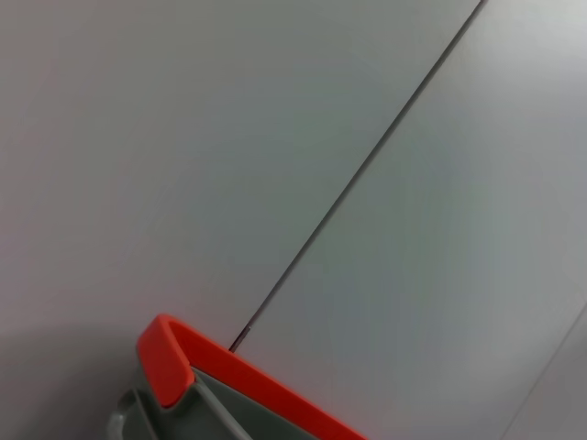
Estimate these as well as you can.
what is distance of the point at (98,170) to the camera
I'd say 16.2 in.
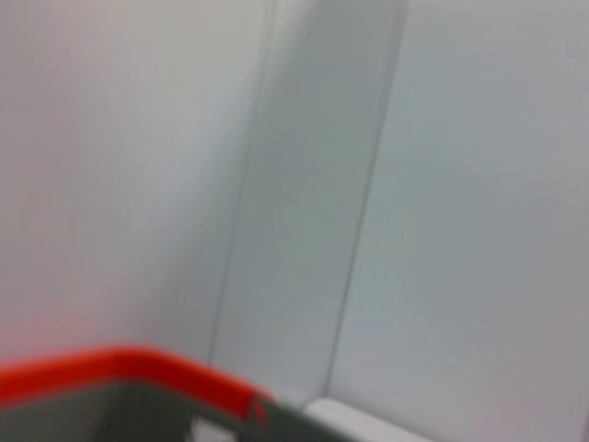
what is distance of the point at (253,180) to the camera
I'd say 23.6 in.
